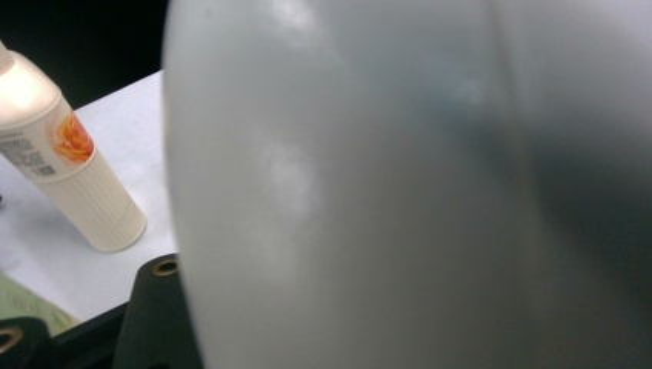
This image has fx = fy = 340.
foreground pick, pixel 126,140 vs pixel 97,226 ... Pixel 97,226.
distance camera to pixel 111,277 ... 0.32 m.
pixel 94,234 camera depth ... 0.31 m.
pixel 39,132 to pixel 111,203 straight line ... 0.09 m.
